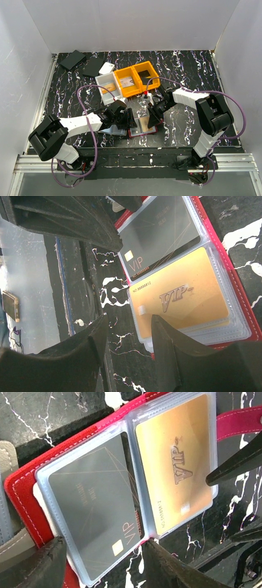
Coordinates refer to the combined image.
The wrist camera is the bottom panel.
Operator: How far is the red card holder @ (21, 484) laterally from where the fingertips are?
Robot: left: 3.8 cm
Operator: am i left of the pink snap strap @ (245, 417)
Robot: yes
Operator: Give the lateral move that would center the gripper on the gold card @ (173, 463).
Robot: right: 4.5 cm
